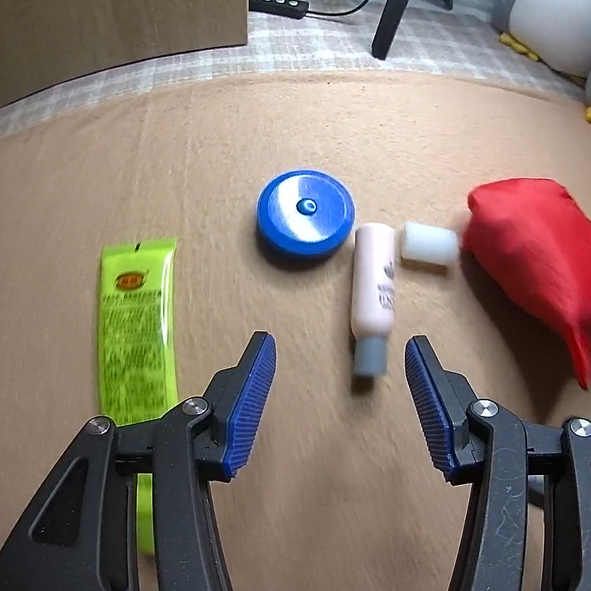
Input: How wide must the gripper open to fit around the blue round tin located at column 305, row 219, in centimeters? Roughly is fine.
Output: Approximately 5 cm.
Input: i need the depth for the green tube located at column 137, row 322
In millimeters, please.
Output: Looks like 138 mm.
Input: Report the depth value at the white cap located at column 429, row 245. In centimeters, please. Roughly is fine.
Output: The camera is 18 cm from the white cap located at column 429, row 245.
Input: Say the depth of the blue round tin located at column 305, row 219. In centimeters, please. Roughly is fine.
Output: It's 17 cm away.
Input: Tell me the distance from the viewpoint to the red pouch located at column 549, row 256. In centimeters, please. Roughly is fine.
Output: It's 15 cm away.
